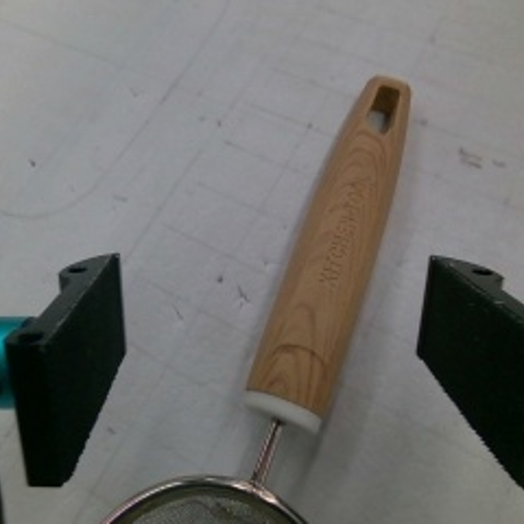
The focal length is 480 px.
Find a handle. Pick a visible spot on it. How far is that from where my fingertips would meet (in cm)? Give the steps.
Where the fingertips would meet: at (267, 293), depth ≈ 11.4 cm
Handle: at (328, 271), depth ≈ 12.9 cm
Ahead = object depth - fingertip depth = 12.9 - 11.4 = 1.5 cm
Right of the fingertips ≈ 1.8 cm
Down from the fingertips ≈ -0.5 cm
Distance = sqrt(ahead^2 + right^2 + down^2) = sqrt(1.5^2 + 1.8^2 + (-0.5)^2) = 2.4 cm
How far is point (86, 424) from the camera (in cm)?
8.4
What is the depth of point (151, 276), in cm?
15.4
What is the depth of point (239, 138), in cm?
17.4
